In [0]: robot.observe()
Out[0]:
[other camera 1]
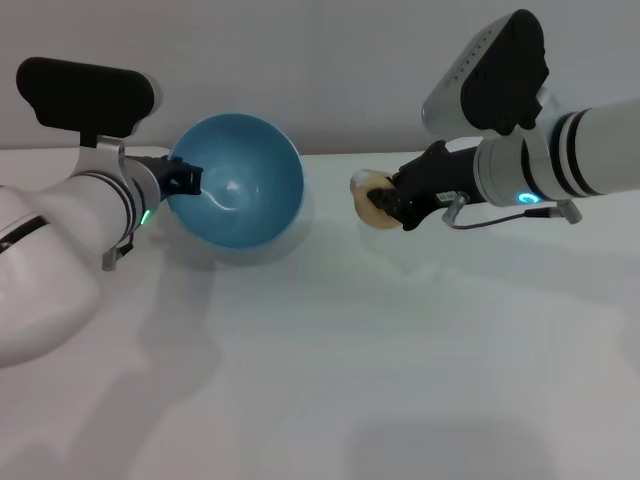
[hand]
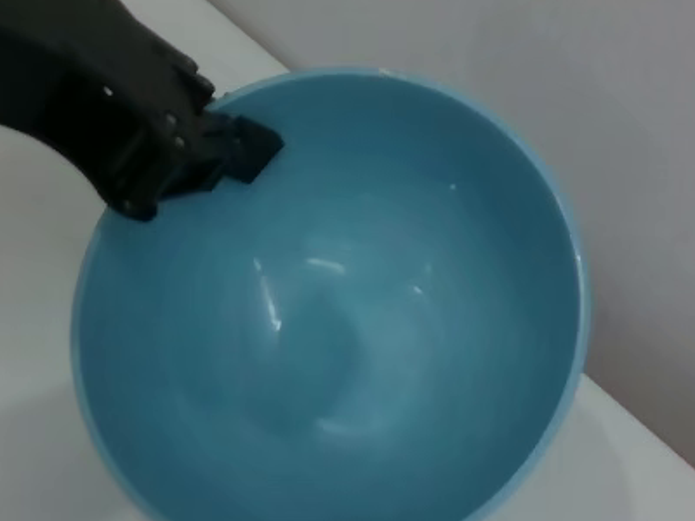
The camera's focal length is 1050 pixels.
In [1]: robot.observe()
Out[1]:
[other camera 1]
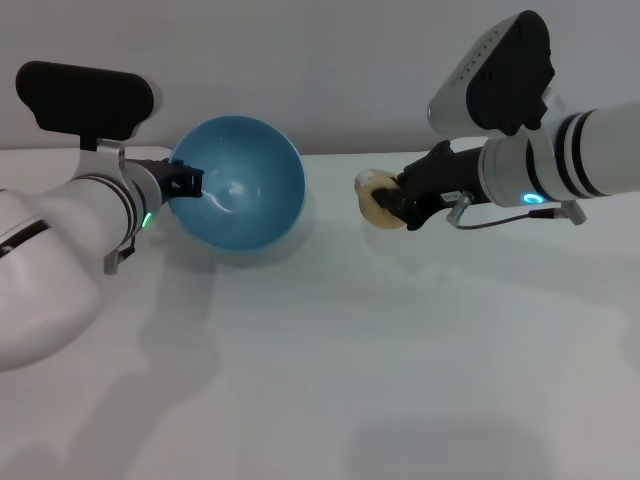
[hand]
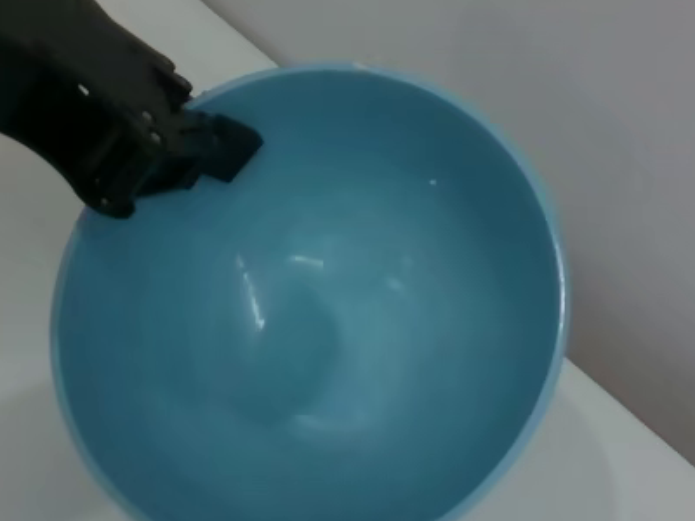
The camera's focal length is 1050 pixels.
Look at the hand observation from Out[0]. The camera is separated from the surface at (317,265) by 37.9 centimeters.
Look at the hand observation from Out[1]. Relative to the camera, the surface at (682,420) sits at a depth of 44.7 centimeters.
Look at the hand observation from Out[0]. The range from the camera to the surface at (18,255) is 45.0 centimeters.
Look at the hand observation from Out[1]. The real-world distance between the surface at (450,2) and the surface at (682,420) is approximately 20.3 centimeters.
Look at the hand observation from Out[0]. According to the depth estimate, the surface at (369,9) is 50.5 centimeters from the camera.
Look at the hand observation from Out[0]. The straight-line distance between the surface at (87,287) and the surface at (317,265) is 8.6 centimeters.
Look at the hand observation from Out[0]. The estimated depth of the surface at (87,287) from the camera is 33.2 centimeters.
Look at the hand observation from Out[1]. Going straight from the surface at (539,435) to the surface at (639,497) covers 4.3 centimeters.
